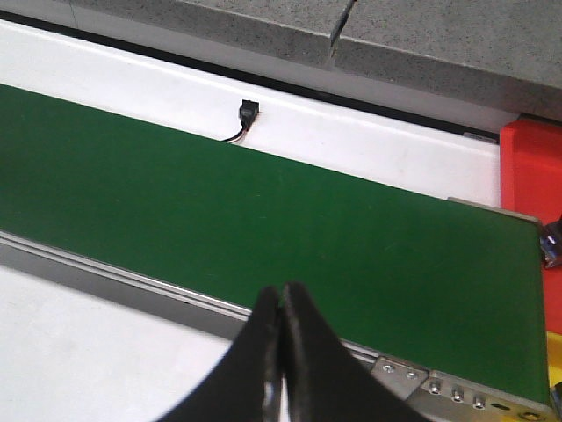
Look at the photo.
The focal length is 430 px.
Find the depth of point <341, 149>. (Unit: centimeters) It's roughly 50.0 cm from the lens.
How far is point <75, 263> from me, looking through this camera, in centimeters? Roughly 33.3 cm from the viewpoint.
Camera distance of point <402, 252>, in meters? That's 0.339 m.
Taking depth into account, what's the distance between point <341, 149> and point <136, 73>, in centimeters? Close to 28.9 cm.
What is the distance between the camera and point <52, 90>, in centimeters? Close to 54.2 cm.
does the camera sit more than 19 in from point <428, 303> no
